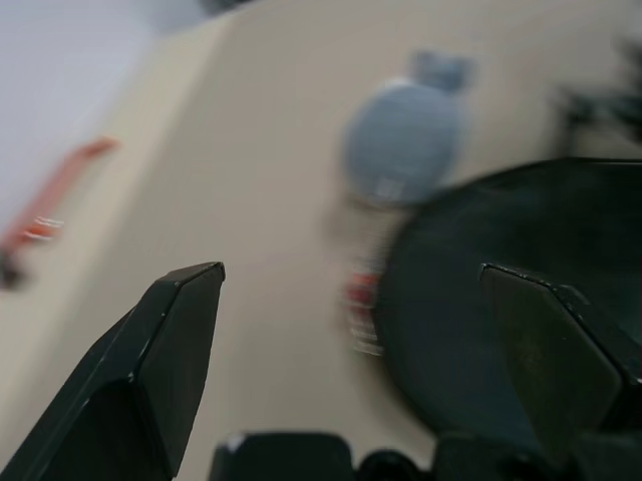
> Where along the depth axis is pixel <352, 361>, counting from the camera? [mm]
205 mm
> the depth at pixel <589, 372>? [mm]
66 mm
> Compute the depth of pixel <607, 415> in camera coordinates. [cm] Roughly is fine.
6 cm
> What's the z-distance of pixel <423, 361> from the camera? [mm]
192 mm
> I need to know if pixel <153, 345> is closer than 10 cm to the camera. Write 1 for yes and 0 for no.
1
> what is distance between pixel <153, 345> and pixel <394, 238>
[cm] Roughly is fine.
19 cm
